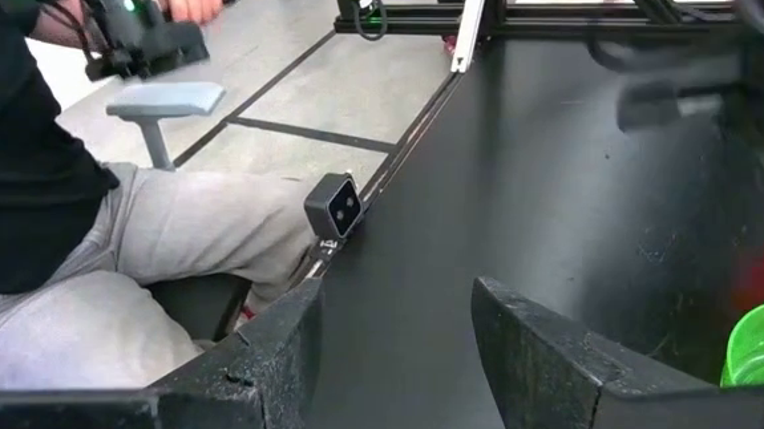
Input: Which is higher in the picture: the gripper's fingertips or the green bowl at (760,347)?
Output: the gripper's fingertips
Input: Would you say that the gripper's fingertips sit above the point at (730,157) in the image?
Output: no
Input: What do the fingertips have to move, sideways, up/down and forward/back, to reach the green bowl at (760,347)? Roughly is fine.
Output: right 22 cm, then down 10 cm, then forward 12 cm
